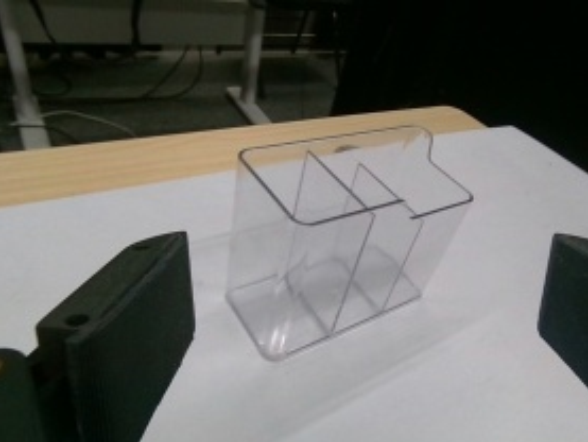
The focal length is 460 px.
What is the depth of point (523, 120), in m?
1.131
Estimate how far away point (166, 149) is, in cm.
42.1
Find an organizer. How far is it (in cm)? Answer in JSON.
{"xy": [344, 234], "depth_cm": 21.0}
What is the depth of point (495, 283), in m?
0.346
